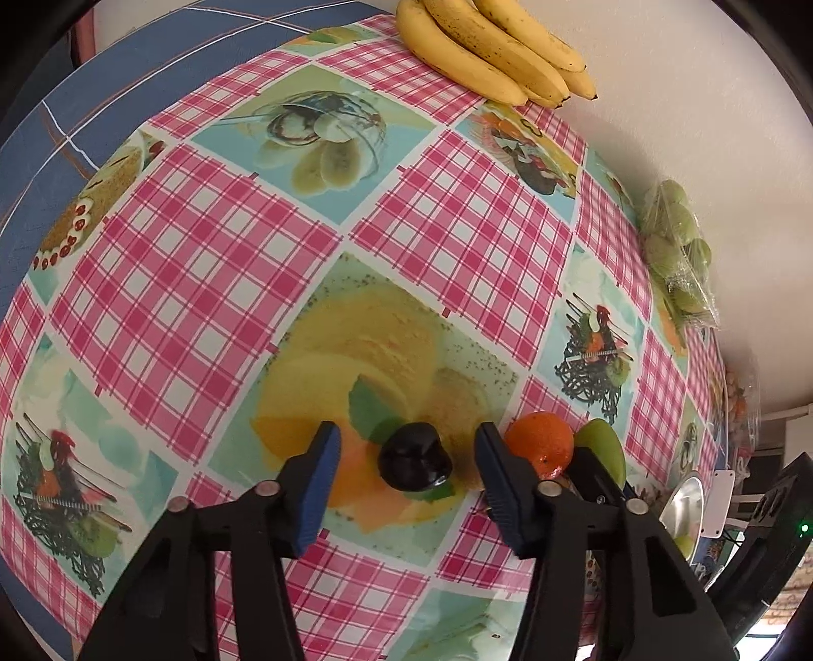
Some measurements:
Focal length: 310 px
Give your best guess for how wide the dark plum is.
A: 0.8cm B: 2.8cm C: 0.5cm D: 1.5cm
B
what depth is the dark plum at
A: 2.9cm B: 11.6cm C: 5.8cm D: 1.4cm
B
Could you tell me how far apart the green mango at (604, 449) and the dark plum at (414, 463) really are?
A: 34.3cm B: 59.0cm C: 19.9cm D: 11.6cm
D
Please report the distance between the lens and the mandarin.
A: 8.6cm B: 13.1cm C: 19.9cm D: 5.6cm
B
